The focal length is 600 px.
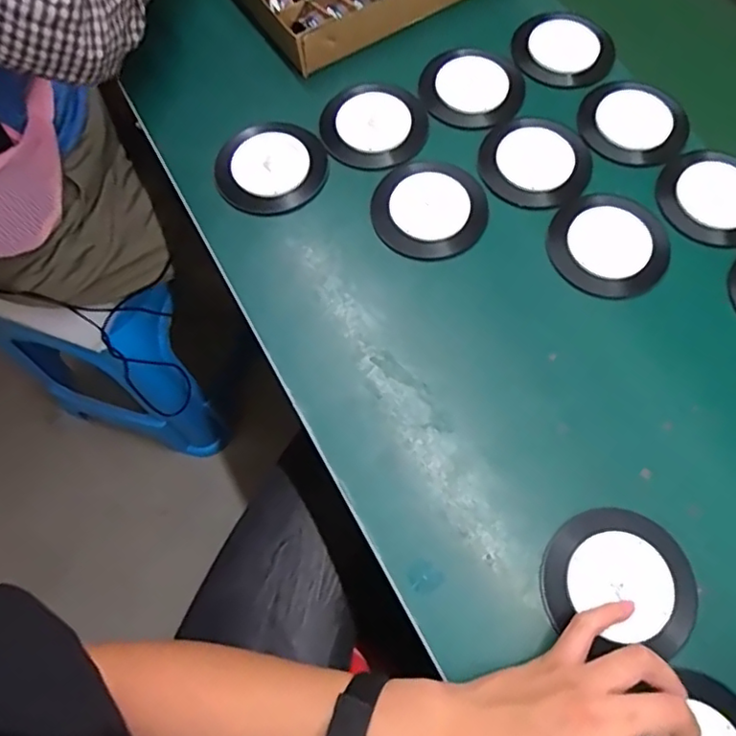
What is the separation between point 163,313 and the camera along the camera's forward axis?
0.902 meters

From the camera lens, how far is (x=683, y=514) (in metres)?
0.408

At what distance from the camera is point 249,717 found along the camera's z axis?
368mm

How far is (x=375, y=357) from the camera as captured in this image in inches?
18.64

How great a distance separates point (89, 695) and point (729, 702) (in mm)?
382

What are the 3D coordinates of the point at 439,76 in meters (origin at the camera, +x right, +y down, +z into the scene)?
(0.070, -0.284, 0.571)

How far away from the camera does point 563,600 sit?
38.9 cm

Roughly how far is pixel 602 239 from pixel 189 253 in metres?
0.605

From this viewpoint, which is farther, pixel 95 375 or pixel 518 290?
pixel 95 375

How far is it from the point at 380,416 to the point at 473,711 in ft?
0.665

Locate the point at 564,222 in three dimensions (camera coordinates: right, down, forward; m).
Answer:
(0.170, -0.126, 0.502)

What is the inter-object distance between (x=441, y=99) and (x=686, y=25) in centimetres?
25.9

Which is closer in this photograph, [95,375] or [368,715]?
[368,715]

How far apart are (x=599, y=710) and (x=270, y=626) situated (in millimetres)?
310

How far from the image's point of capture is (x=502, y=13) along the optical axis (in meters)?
0.621

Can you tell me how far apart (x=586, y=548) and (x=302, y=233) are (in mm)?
340

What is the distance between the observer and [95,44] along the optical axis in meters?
0.520

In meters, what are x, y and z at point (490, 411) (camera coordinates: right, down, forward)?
(0.094, 0.033, 0.453)

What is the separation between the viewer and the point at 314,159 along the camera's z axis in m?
0.549

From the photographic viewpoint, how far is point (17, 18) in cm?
47.4

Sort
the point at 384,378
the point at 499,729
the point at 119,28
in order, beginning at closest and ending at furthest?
the point at 499,729 < the point at 384,378 < the point at 119,28

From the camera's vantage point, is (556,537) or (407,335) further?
(407,335)

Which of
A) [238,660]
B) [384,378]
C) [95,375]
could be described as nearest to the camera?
[238,660]
